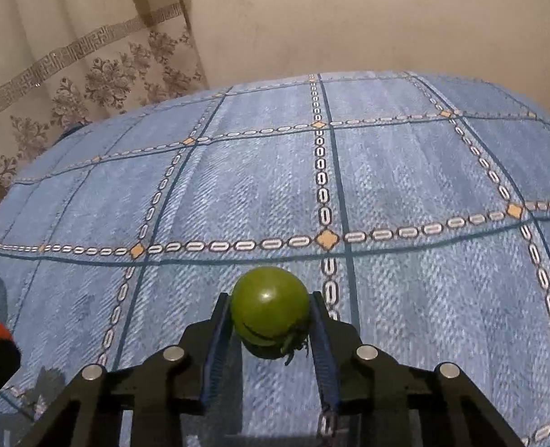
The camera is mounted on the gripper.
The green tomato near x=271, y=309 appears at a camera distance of 0.102 m.
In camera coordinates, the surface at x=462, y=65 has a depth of 0.710 m.
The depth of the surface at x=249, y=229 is 0.168 m.
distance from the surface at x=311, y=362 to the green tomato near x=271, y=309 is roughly 0.035 m
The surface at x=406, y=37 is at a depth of 0.705 m.
